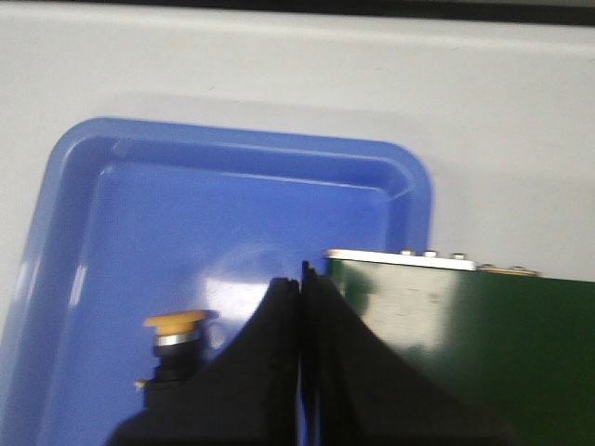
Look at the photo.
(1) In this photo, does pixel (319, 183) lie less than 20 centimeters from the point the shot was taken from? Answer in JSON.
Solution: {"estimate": false}
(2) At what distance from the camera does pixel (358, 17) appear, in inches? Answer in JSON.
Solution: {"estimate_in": 13.7}
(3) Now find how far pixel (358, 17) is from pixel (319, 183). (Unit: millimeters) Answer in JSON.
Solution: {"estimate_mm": 134}
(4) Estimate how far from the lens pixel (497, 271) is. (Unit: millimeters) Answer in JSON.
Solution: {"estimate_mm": 239}
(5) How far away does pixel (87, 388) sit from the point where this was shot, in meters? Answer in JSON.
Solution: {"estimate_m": 0.309}
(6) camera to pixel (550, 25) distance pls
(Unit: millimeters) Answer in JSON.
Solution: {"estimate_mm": 334}
